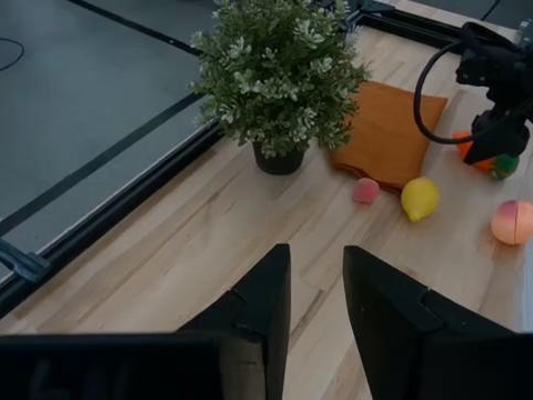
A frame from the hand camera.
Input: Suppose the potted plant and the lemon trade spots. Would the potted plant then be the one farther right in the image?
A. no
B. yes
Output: B.
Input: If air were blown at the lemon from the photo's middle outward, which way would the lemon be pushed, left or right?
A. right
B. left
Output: A.
